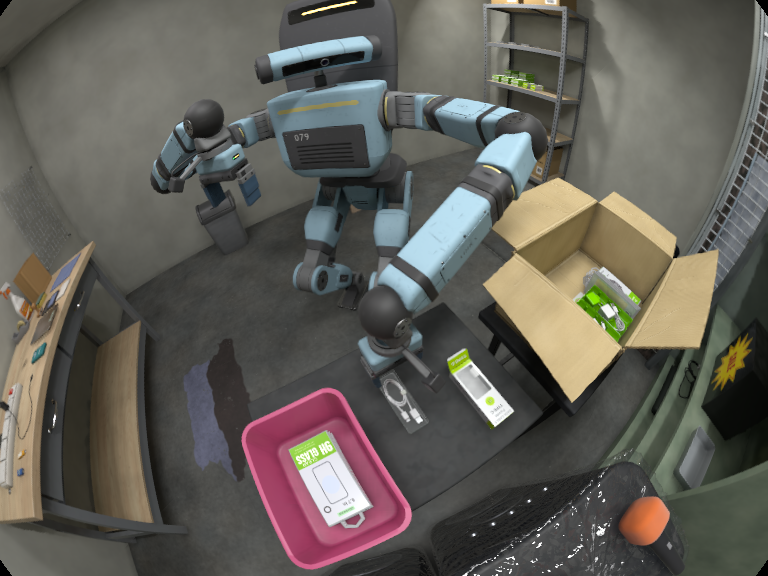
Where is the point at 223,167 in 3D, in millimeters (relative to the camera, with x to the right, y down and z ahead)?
(-281, -211, 411)

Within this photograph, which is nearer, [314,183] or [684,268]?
[684,268]

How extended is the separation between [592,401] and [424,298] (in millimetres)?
1353

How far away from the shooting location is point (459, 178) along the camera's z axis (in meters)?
2.611

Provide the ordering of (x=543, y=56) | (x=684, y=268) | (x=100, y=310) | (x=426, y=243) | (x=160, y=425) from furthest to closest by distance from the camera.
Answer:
(x=543, y=56) > (x=100, y=310) > (x=160, y=425) > (x=684, y=268) > (x=426, y=243)

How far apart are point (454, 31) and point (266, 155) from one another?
2.267m

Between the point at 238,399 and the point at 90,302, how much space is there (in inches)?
65.25

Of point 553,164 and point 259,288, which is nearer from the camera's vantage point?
point 259,288

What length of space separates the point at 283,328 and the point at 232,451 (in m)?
0.772

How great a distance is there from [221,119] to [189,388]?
5.233ft

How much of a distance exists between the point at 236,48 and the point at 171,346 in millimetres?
2222

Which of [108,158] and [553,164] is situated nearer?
[108,158]

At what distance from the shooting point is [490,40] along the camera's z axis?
2.181 metres

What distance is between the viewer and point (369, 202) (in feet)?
3.874

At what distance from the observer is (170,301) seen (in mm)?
1864

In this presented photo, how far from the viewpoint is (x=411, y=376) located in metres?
0.593

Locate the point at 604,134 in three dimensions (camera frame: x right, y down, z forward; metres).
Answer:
(2.032, -1.415, 1.780)

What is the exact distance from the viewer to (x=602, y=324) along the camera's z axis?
57.3cm

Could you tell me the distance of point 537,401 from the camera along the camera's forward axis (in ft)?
3.791

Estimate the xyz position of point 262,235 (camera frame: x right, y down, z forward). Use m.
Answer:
(-1.054, -0.455, 2.279)

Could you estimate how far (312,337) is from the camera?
5.060 ft

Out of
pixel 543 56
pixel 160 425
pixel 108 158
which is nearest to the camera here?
pixel 160 425

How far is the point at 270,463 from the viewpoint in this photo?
439 millimetres
